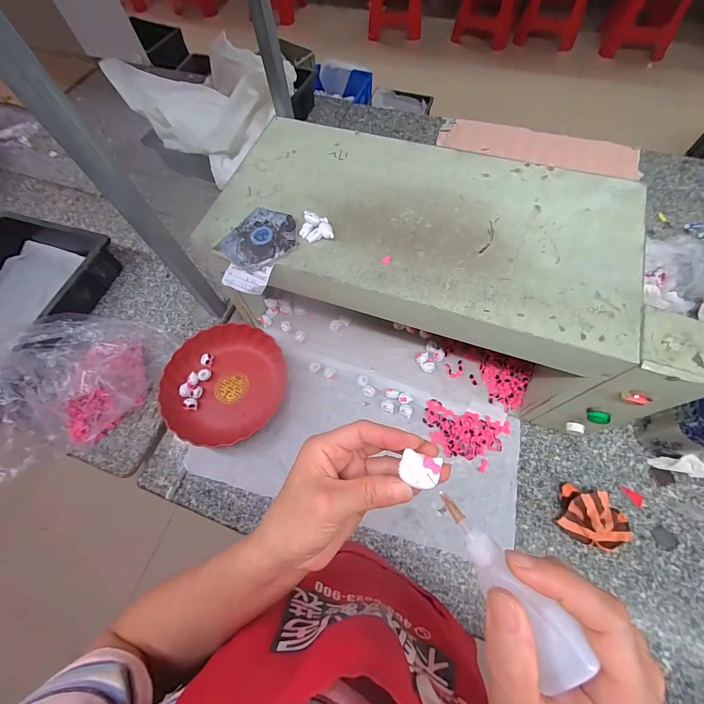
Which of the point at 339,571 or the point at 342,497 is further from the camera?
the point at 339,571

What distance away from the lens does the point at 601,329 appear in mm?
383

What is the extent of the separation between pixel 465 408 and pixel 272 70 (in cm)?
79.2

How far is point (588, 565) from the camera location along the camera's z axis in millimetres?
532

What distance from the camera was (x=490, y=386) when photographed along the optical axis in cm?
63.5

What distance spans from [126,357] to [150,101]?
644 mm

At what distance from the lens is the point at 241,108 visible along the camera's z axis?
783 mm

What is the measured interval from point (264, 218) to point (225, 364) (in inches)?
13.97

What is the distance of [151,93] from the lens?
81.0 centimetres

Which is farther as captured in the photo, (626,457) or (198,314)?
(198,314)

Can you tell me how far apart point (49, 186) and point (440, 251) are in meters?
1.22

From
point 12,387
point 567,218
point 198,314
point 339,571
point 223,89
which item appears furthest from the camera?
point 223,89

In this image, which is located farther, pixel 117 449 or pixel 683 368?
pixel 117 449

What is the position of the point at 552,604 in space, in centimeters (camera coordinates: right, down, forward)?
(9.0, 11.4, 14.9)

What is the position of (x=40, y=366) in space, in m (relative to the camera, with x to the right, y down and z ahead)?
(-0.586, 0.027, 0.623)

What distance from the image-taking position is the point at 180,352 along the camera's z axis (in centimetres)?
68.3

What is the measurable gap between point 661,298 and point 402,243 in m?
0.59

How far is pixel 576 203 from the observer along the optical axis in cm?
46.4

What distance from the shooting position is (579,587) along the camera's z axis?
5.70 inches

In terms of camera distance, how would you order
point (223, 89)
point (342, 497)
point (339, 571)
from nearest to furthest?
point (342, 497) → point (339, 571) → point (223, 89)

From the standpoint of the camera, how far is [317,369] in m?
0.68

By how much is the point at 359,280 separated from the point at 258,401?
14.68 inches

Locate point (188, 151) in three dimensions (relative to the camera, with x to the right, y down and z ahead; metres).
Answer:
(-0.409, -0.501, 0.828)
